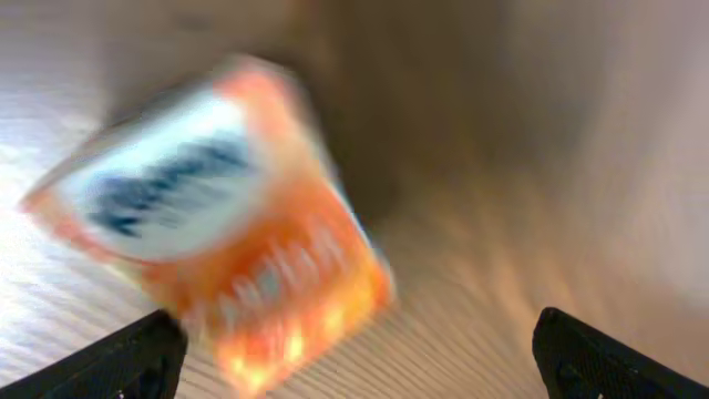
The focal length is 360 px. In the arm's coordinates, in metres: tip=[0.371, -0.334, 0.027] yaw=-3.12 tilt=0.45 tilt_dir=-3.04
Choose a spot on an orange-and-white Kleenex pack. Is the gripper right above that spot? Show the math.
Orange-and-white Kleenex pack: pixel (195, 198)
Going straight down, the gripper lands at: (314, 265)
Gap right in the image ≈ -0.032 m
Gap up in the image ≈ 0.038 m
Image right, in the arm's axes = (cos(yaw), sin(yaw)) = (cos(-3.12), sin(-3.12)) = (-1.000, -0.022)
Image up, in the arm's axes = (-sin(yaw), cos(yaw)) = (0.022, -1.000)
Move = gap right × image right + gap up × image up = -0.032 × (-1.000, -0.022) + 0.038 × (0.022, -1.000) = (0.033, -0.037) m
New position = tip + move = (0.371, -0.334) + (0.033, -0.037) = (0.404, -0.371) m
Distance to move = √(0.033² + (-0.037)²) = 0.050 m
Lined up (within 0.02 m)? 0.050 ≥ 0.02, so no
